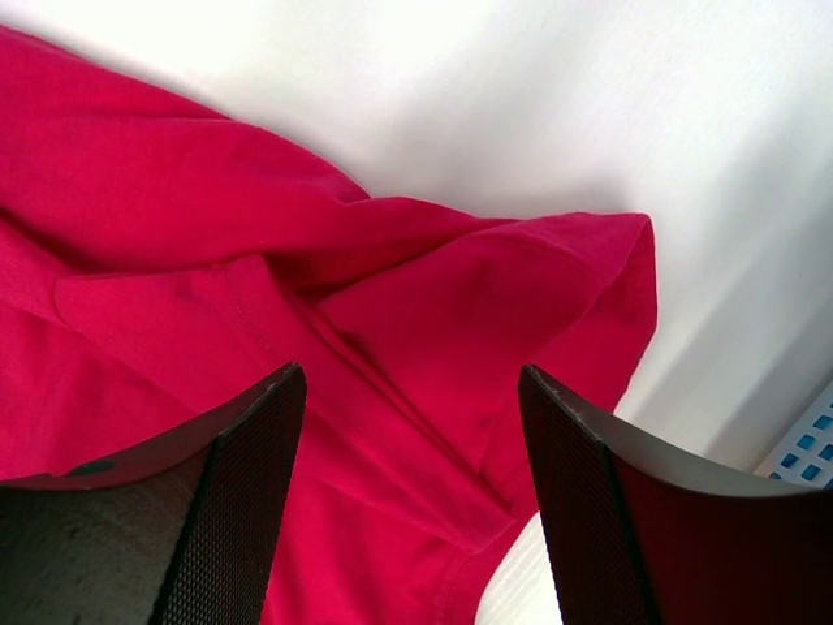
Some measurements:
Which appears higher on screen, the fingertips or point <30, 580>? the fingertips
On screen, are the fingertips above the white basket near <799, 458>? yes
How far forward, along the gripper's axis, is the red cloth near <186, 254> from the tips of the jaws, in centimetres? approximately 5.6 cm
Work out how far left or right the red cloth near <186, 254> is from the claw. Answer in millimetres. 84 mm to the left
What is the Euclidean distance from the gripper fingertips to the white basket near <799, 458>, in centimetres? approximately 17.2 cm
